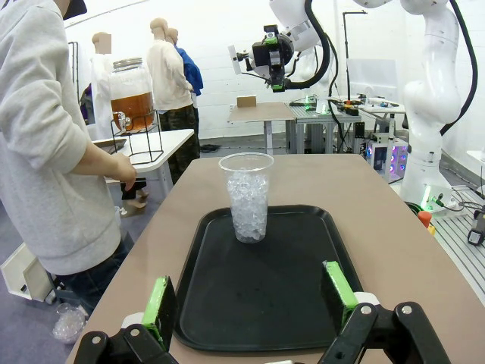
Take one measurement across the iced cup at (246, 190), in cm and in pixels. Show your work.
Physical span ≈ 16.0 cm
Endpoints: (246, 153), (246, 243)
Span in the image = 243 - 153 = 90 px
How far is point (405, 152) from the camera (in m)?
2.619
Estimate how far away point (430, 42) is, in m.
0.557
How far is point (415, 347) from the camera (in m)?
0.068
